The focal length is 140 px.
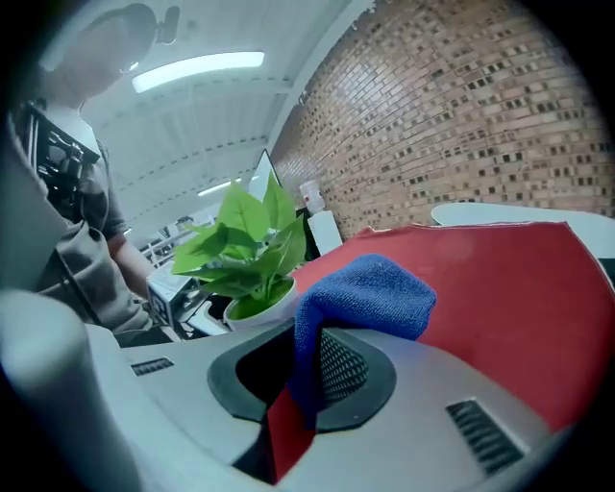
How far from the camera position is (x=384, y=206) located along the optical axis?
4.837 ft

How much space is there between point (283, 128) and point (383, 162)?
221.5cm

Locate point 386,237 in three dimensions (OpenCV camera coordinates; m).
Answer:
(0.269, -0.029, 0.429)

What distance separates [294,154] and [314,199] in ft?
3.775

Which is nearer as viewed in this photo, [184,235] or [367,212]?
[367,212]

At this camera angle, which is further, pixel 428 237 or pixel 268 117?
pixel 268 117

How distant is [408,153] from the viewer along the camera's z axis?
0.996m

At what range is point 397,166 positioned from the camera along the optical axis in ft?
3.780

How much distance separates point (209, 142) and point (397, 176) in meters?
3.719

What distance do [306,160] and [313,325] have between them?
106.92 inches

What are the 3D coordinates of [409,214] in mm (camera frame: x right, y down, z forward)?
(1078, -323, 1262)

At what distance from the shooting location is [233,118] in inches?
86.42

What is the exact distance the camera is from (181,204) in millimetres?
4367

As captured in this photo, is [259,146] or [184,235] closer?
[259,146]

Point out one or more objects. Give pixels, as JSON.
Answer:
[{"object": "cloth", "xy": [363, 295]}, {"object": "pot", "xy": [258, 309]}, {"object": "brick wall", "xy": [461, 126]}]

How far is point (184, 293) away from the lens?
18.9 centimetres

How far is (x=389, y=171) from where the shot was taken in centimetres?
124.4

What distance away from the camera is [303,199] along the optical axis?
2987 millimetres
